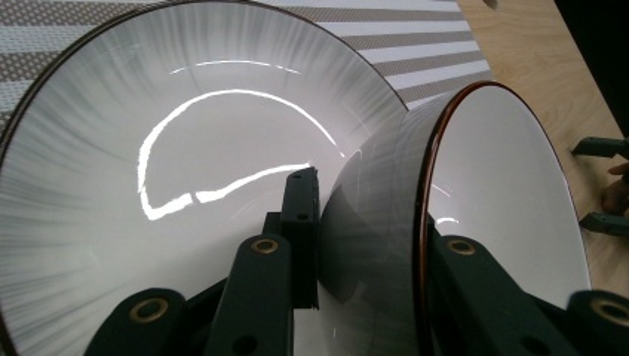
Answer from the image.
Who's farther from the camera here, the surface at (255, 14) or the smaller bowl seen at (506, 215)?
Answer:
The farther one is the smaller bowl seen at (506, 215).
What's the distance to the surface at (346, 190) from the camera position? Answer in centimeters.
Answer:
Close to 9.2 centimeters.
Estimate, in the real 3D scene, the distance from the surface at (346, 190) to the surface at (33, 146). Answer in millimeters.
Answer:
Estimated: 90 millimeters.
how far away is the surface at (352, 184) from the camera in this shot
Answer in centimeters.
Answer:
About 9.1 centimeters from the camera.
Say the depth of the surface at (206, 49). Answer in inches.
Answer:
5.5 inches or so.
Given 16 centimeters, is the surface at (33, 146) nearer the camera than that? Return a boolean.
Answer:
true
